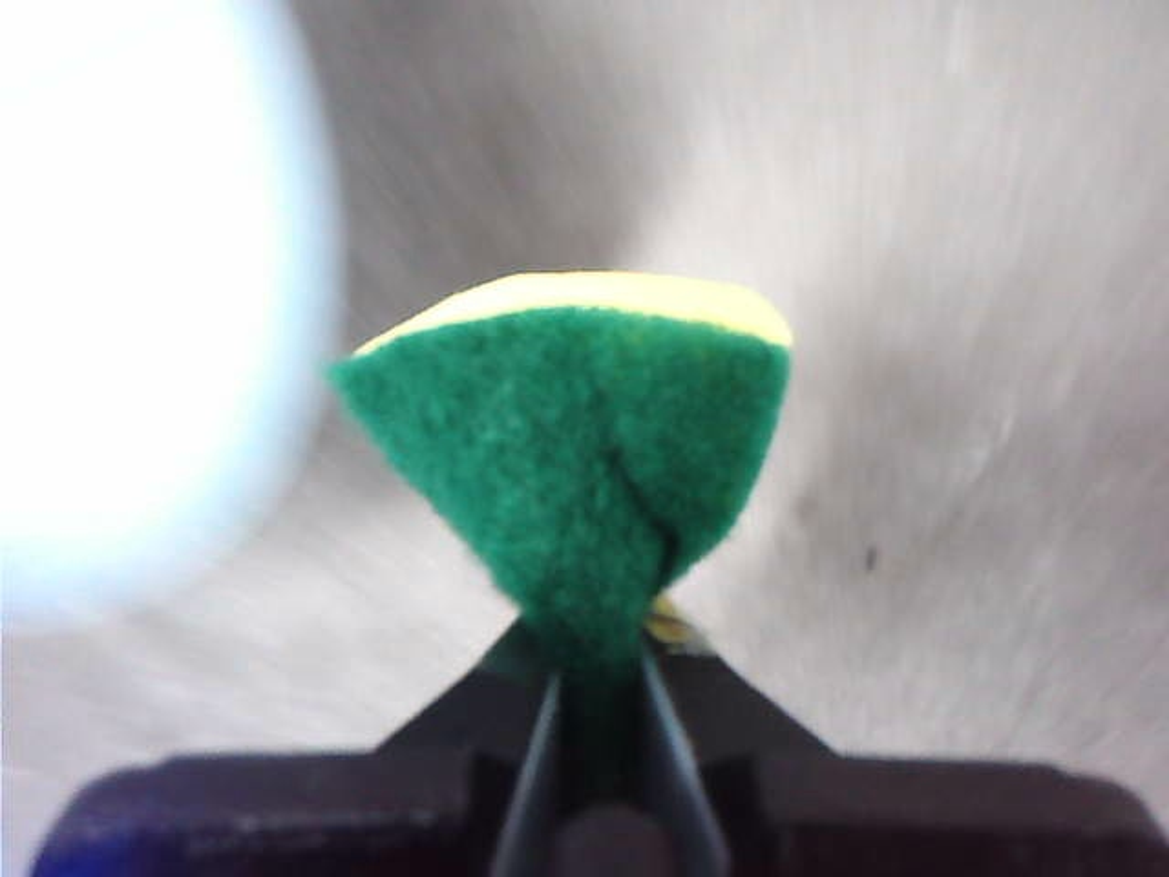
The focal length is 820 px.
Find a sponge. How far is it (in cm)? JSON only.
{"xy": [578, 415], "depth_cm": 10.2}
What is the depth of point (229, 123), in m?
0.28
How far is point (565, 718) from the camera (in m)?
0.10
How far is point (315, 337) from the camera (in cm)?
27.1
